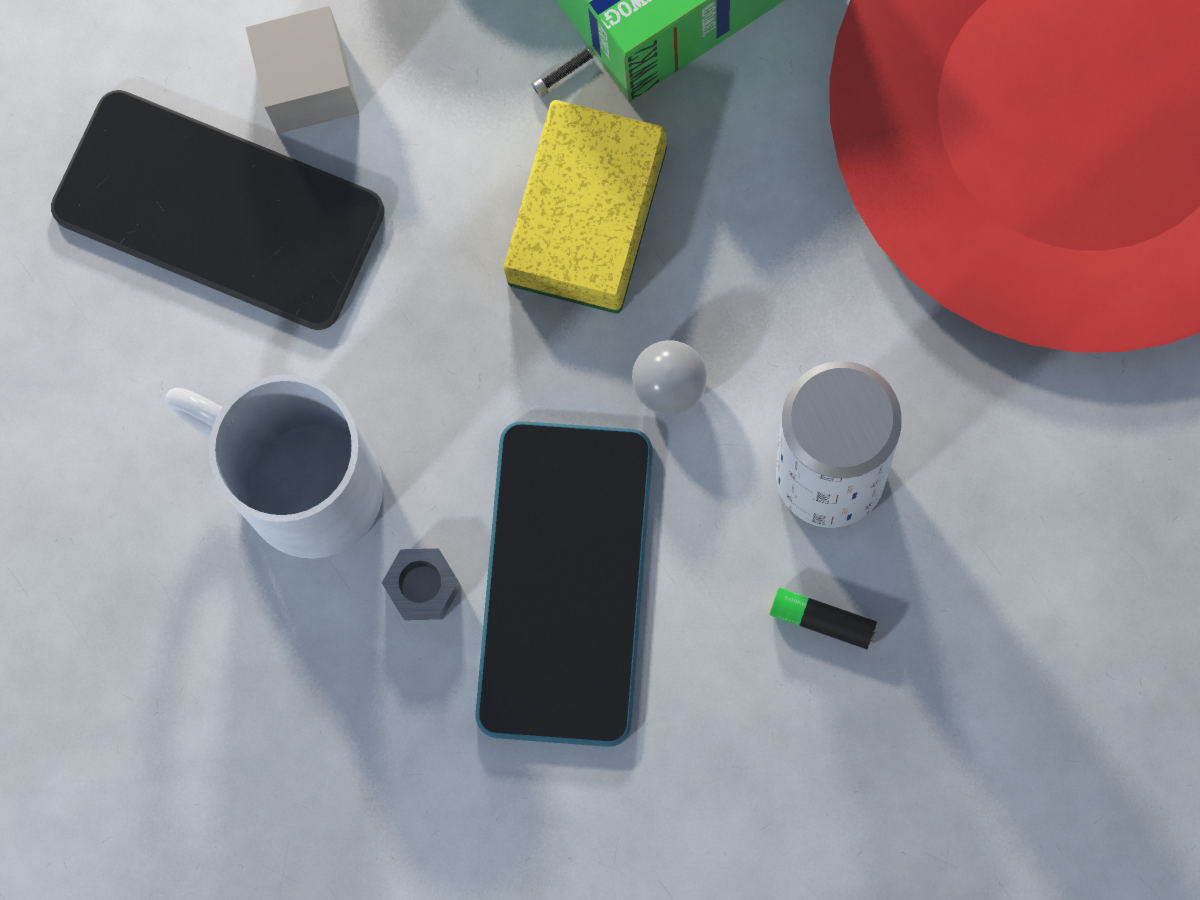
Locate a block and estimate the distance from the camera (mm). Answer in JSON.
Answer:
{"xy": [302, 70], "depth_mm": 1421}

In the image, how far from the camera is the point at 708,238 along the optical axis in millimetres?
1440

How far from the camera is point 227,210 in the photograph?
1.444 m

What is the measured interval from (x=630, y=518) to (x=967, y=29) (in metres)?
0.300

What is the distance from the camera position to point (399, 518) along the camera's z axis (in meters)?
1.417

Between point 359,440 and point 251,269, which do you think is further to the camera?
point 251,269

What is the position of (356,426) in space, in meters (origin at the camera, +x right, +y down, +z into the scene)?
(-0.112, -0.011, 1.332)

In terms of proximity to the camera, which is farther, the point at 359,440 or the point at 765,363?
the point at 765,363

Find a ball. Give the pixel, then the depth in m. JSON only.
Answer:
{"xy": [669, 377], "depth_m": 1.389}

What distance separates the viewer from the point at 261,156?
1449mm

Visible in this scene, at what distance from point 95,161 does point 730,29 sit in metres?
0.324

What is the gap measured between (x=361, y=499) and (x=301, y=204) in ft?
0.555

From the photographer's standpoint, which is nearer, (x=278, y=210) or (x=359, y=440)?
(x=359, y=440)

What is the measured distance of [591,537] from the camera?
1403mm

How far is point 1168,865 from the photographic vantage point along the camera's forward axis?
4.492 feet

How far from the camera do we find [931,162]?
143.6 cm

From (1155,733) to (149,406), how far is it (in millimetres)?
513

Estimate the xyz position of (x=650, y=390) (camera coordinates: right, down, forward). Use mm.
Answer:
(24, -29, 1393)

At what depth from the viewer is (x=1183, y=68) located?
144.4cm
